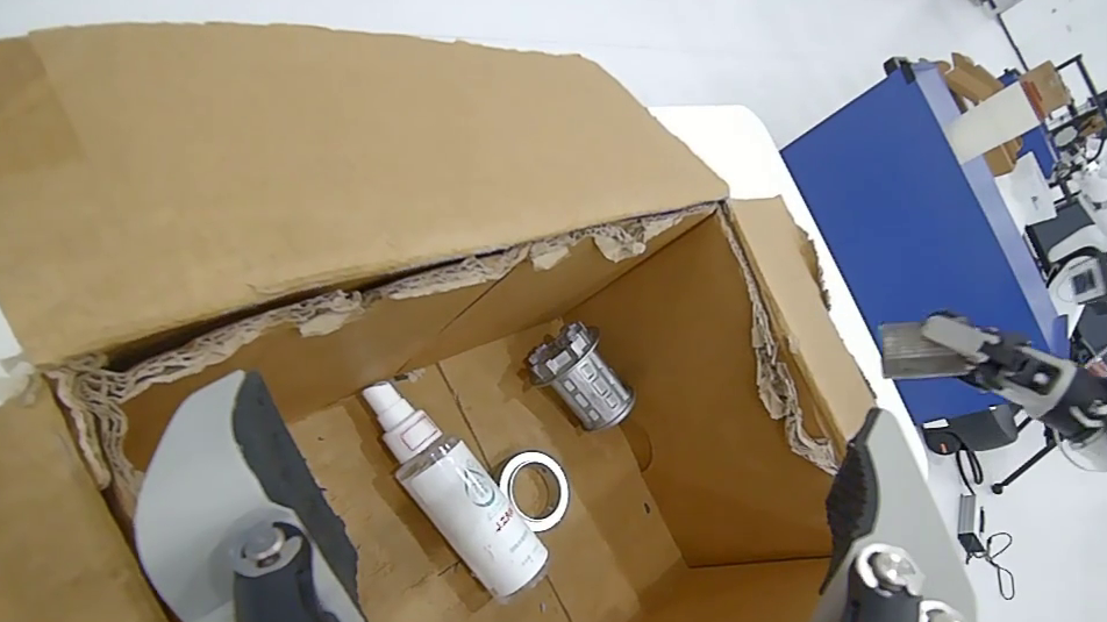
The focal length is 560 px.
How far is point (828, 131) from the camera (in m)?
1.02
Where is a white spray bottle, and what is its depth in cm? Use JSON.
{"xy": [457, 493], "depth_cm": 29.0}
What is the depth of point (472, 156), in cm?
21.0
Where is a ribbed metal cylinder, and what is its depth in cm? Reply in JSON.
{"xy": [584, 386], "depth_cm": 36.4}
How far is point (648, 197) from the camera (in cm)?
26.2
